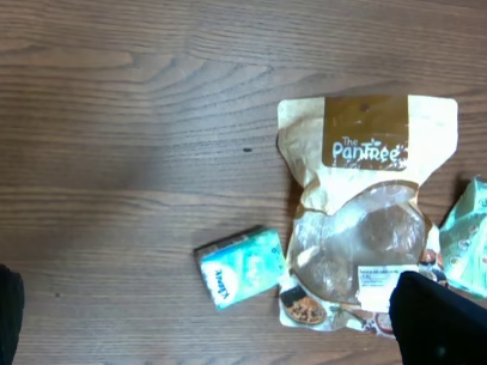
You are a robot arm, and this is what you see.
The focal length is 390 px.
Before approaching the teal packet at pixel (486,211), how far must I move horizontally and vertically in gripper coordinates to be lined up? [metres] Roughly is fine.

0.29 m to the right, 0.16 m down

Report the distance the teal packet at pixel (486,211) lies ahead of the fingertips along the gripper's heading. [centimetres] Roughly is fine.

26 cm

